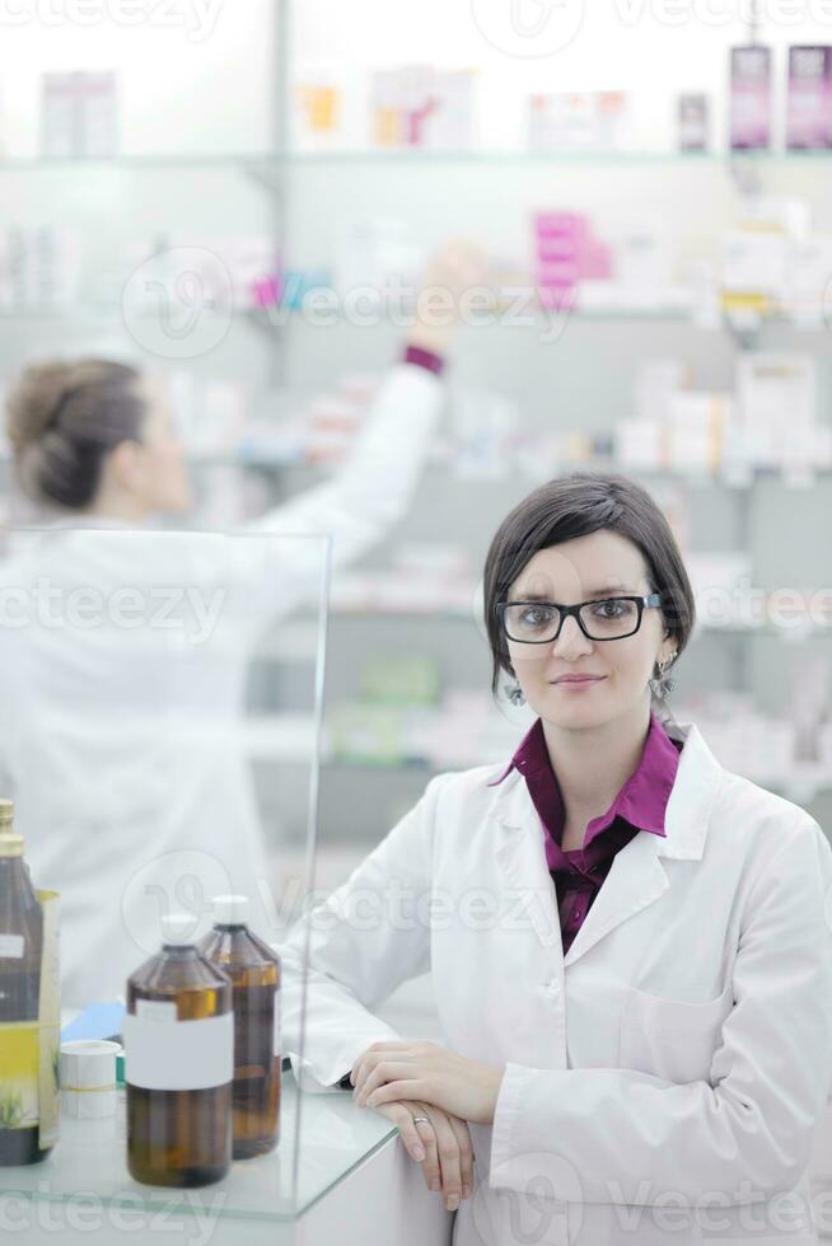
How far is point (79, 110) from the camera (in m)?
4.04
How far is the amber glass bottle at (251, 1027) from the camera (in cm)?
130.4
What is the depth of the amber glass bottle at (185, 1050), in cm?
119.9
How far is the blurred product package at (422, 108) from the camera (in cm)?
385.4
